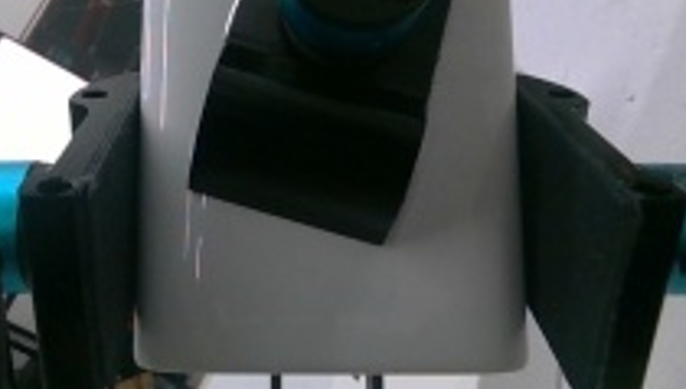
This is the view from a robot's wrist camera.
> Camera-wise, the spot at x=14, y=1 or the spot at x=217, y=4, which is closer?
The spot at x=217, y=4
> So how far away from us is the spot at x=210, y=31 in this picture, in mm? Write numbers in words.
Eighty-two millimetres
> How much distance separates the camera from the spot at x=586, y=331, in mm? Write numbers in words.
Seventy-five millimetres
> How far are the spot at x=318, y=89 and the spot at x=586, y=331 from each other, in mm? Write numbers in words.
Thirty-nine millimetres
